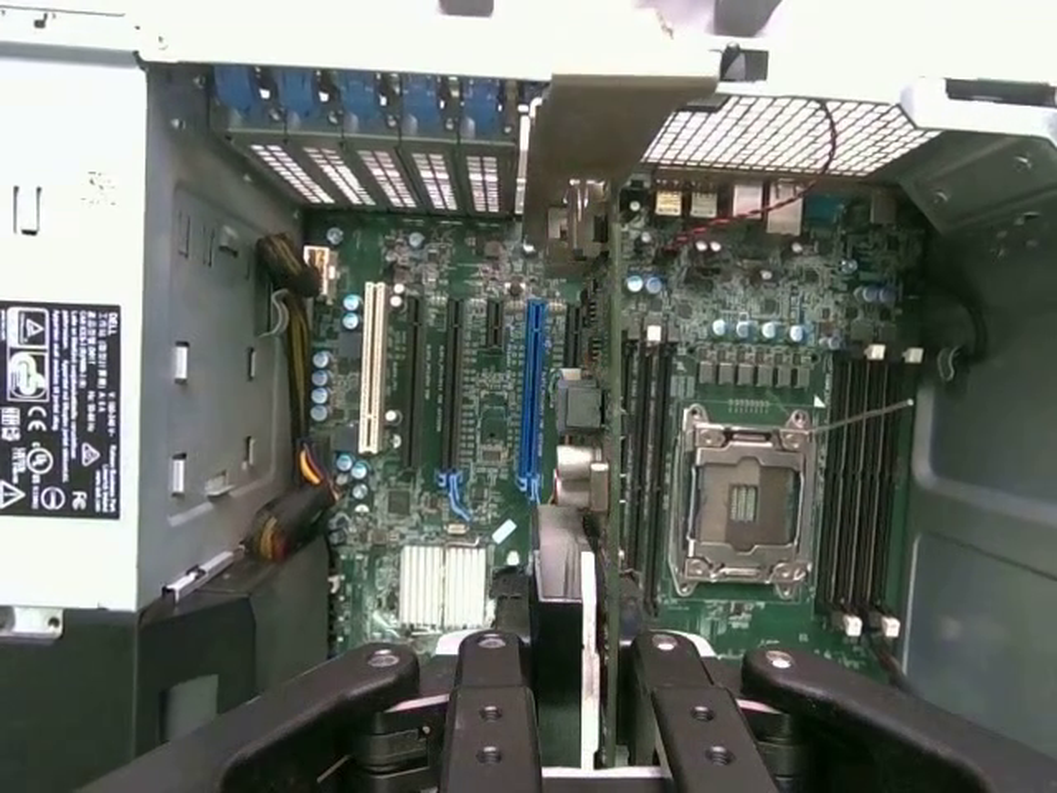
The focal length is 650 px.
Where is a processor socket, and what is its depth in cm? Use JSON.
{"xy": [744, 478], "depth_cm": 34.6}
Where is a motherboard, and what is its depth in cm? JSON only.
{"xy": [464, 395], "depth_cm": 34.2}
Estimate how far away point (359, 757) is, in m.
0.097
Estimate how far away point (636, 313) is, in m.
0.343
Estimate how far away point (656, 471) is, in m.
0.344
